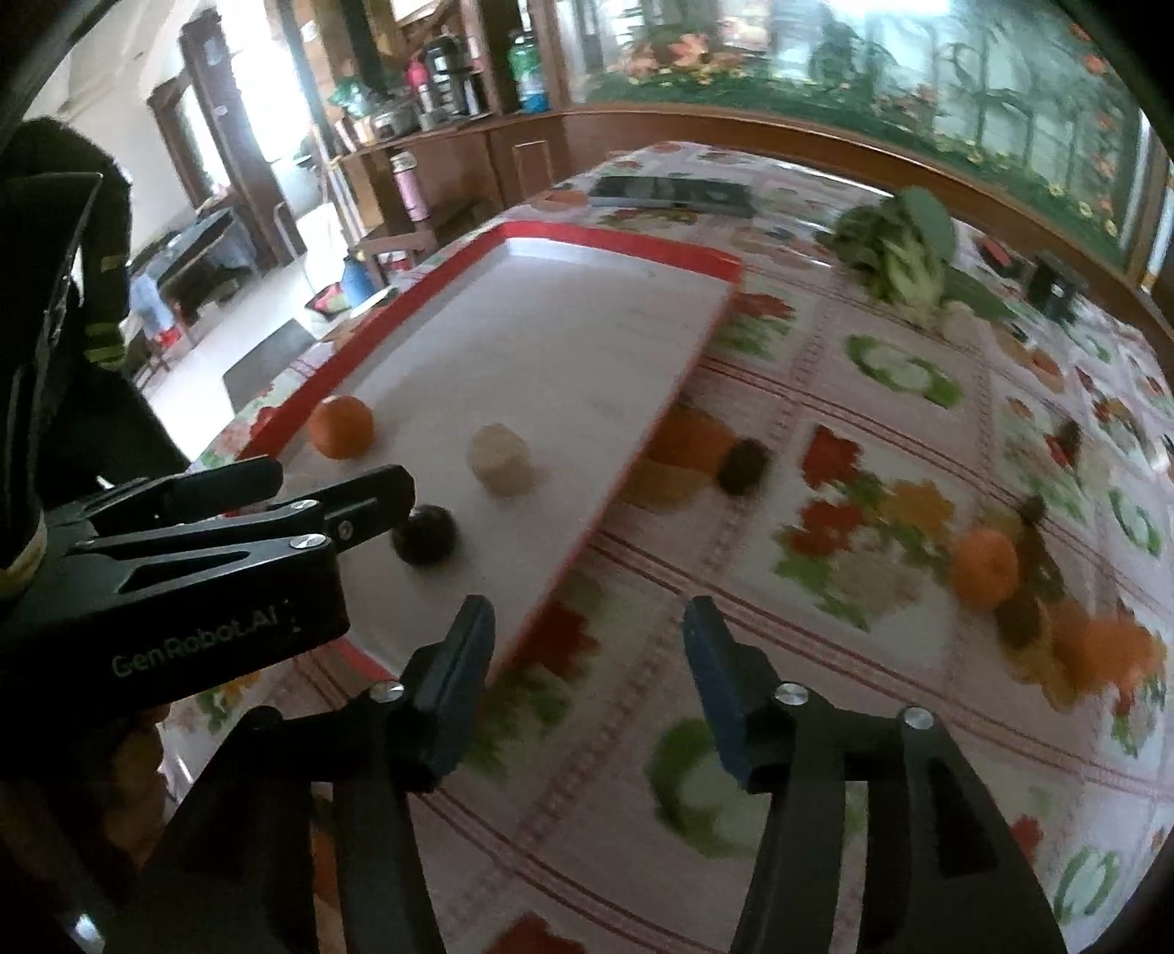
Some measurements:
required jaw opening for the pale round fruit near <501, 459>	1.0in.
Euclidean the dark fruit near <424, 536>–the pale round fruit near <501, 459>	1.7in.
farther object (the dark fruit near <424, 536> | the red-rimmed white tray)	The red-rimmed white tray.
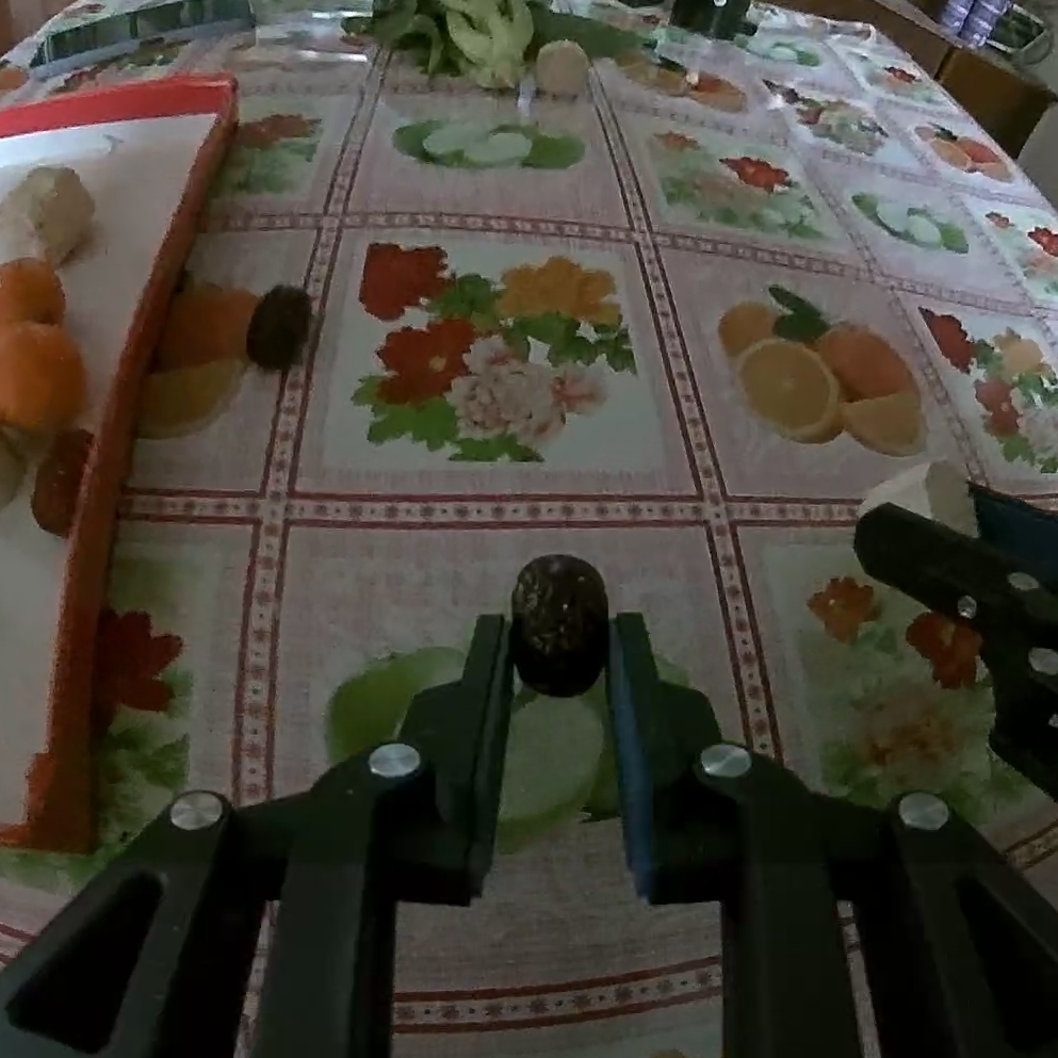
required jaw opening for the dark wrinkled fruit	0.7in.
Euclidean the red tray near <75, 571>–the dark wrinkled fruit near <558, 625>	4.0in.
